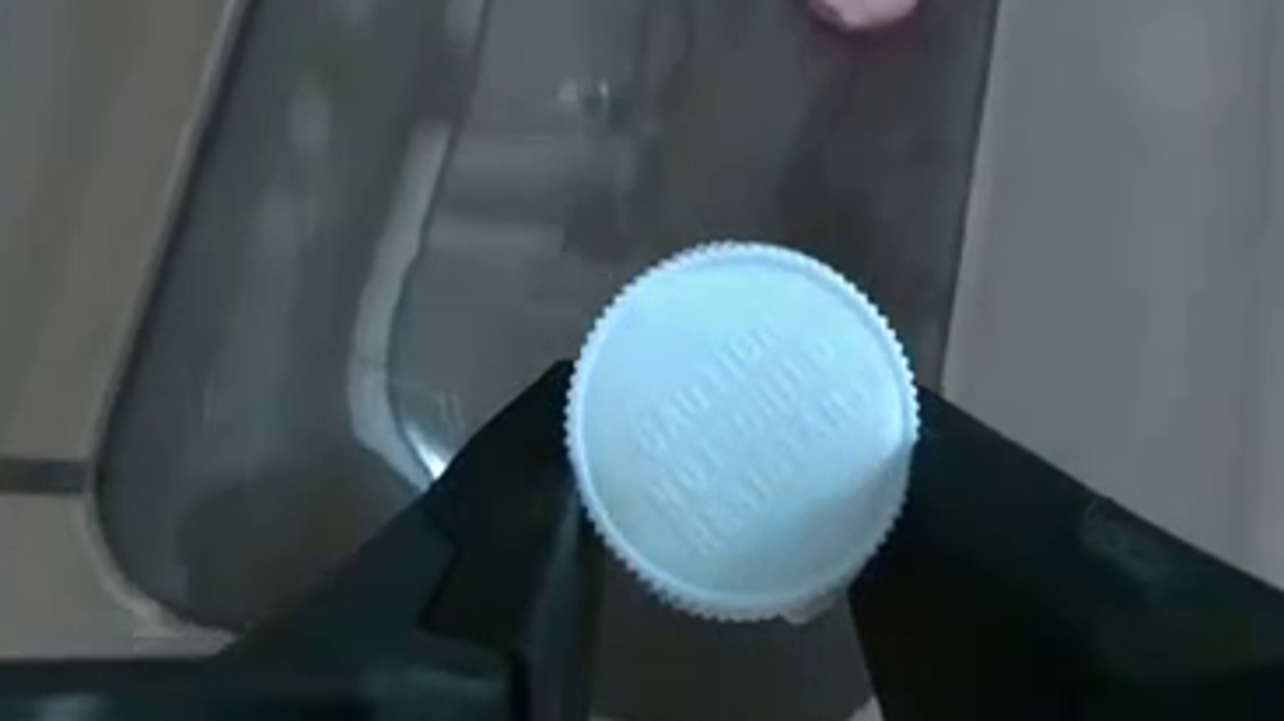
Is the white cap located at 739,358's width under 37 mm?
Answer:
yep
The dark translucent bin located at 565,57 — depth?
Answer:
That's 185 mm.
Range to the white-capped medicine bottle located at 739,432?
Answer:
Maybe 86 mm.
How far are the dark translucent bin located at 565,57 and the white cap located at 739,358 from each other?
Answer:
Straight line: 106 mm.
